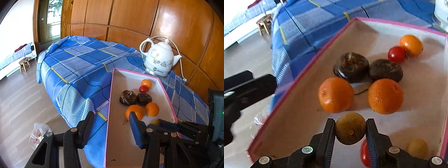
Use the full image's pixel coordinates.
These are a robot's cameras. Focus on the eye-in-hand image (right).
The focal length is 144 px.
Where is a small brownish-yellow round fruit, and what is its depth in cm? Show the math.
Position in the image: (351, 129)
Endpoints: (350, 111), (350, 145)
Span in pixels = 145 - 111 = 34 px
Physical span ≈ 2.7 cm
Distance = focal length * physical span / span in pixels = 144 * 2.7 / 34 = 11.4 cm
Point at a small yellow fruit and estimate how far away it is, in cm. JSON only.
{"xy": [418, 147], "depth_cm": 11.3}
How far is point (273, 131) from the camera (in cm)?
15.8
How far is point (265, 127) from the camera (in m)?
0.146
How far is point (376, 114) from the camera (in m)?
0.165
